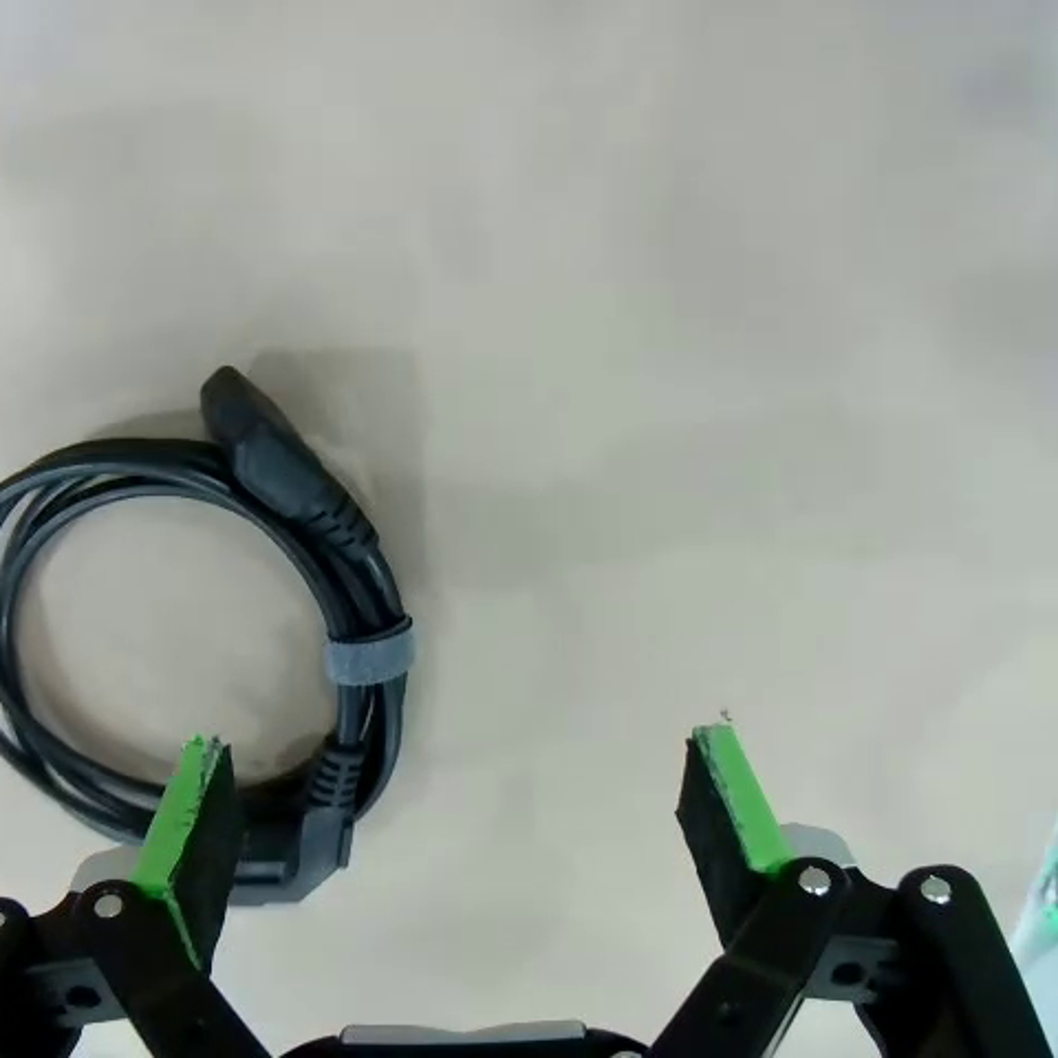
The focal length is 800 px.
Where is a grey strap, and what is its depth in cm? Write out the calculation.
Position in the image: (358, 662)
Opposite edges: (328, 670), (414, 643)
Span in the image = √((414 - 328)² + (670 - 643)²) = 90 px
Actual span ≈ 2.5 cm
Distance from the camera = focal length · actual span / span in the image = 800 · 2.5 / 90 = 22.2 cm
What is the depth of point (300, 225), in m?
0.198
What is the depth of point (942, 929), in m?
0.080
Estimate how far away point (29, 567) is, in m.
0.233
